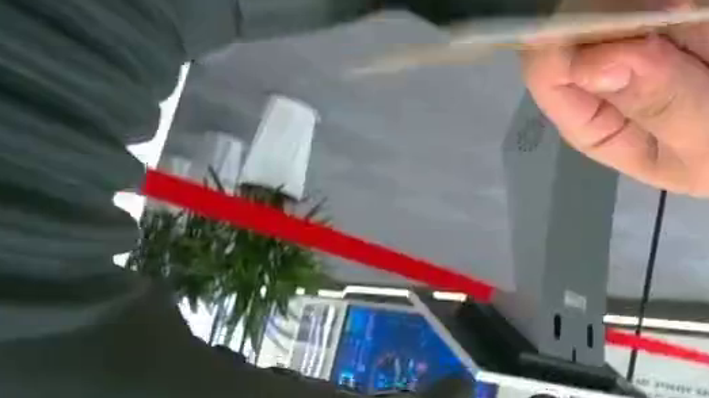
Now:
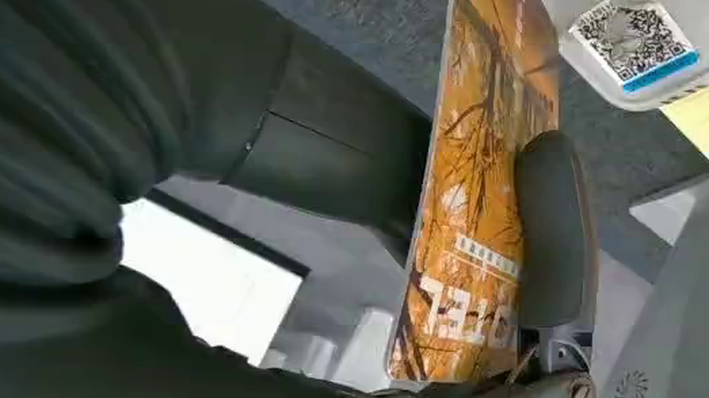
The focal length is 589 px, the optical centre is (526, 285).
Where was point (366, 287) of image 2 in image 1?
[261, 70]
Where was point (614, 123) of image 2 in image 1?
out of view
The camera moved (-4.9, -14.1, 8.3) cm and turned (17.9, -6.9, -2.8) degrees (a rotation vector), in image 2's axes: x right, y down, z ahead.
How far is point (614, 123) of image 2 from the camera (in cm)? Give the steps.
In image 1: out of view, so can't triangulate
Estimated depth ≈ 127.6 cm
